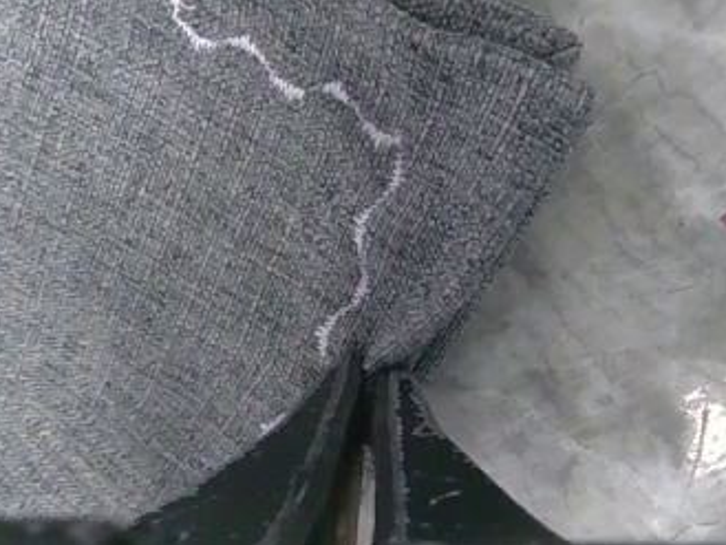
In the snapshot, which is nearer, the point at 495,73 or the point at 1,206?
the point at 495,73

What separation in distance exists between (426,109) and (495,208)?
19 millimetres

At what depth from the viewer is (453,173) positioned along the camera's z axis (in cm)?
13.7

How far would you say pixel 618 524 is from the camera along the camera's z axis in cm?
15.2

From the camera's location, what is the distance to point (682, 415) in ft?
0.468

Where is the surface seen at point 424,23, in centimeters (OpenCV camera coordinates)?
(1.0, -3.8, 13.3)

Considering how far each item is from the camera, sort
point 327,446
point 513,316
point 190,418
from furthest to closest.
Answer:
1. point 190,418
2. point 513,316
3. point 327,446

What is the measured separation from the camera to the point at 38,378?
17.5 cm

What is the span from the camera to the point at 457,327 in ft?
0.483

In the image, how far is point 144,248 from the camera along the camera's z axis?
0.159m

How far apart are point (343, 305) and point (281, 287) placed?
12mm

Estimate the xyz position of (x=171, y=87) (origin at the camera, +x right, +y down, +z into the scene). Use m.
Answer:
(-0.032, -0.031, 0.148)

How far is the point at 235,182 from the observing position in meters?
0.150

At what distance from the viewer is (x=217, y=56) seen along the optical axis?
0.471 feet

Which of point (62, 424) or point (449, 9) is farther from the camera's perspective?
point (62, 424)

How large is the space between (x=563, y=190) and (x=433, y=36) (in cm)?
3.2

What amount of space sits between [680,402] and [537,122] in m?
0.054

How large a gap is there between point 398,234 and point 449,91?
25mm

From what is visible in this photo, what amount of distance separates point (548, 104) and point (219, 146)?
0.056m

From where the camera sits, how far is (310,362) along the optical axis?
15.6 centimetres

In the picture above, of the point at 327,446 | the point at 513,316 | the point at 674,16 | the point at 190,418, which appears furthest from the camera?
the point at 190,418

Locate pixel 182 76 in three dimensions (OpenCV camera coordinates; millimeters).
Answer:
(-30, -33, 147)

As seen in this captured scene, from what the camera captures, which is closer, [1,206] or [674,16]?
[674,16]
